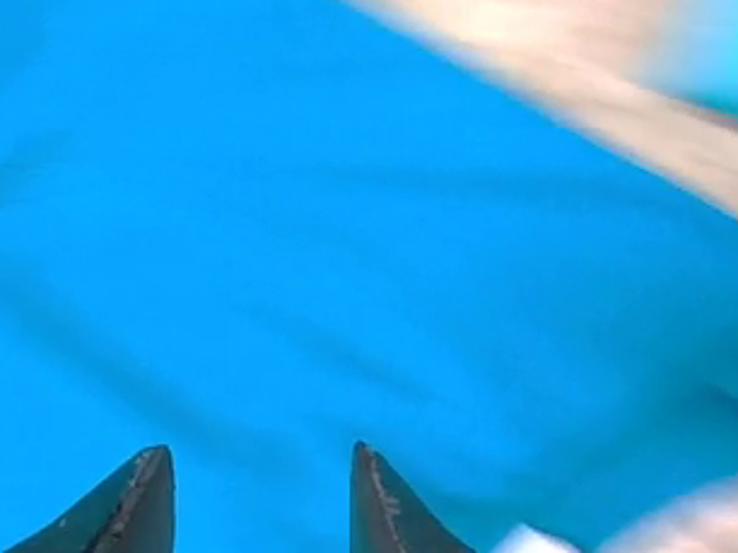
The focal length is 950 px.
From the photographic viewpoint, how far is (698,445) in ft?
0.843

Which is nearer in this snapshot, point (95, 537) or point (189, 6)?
point (95, 537)

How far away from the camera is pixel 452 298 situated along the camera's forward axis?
0.845 ft

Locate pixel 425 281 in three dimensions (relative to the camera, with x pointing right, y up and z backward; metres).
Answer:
(0.015, -0.002, -0.258)

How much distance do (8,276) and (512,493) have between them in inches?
6.10

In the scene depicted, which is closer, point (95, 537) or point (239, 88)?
point (95, 537)

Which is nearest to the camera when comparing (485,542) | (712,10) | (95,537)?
(95,537)

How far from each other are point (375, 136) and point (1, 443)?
14.1 centimetres

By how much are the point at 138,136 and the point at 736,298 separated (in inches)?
6.44

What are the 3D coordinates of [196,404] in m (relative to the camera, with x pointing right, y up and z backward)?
(-0.049, -0.036, -0.266)

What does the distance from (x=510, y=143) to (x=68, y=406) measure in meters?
0.144

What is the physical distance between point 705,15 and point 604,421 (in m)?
0.105

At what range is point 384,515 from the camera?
4.41 inches

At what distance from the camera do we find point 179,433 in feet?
0.876

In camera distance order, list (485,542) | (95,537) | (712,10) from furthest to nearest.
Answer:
1. (485,542)
2. (712,10)
3. (95,537)

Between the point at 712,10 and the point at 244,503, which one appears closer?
the point at 712,10

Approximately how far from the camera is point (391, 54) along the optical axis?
0.827 ft

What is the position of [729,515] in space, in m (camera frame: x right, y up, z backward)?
(0.097, -0.064, -0.259)

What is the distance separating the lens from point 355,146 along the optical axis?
25.5 centimetres

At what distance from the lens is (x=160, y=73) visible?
0.842 ft

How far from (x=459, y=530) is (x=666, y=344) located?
75 millimetres

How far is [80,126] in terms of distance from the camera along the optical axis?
260mm

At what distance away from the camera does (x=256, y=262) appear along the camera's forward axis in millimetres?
260
